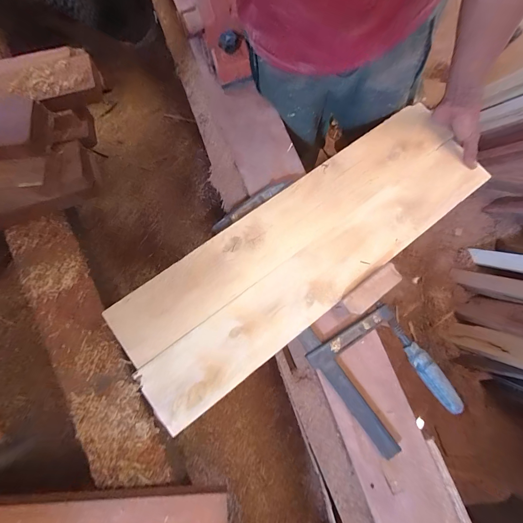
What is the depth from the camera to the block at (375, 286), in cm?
46.6
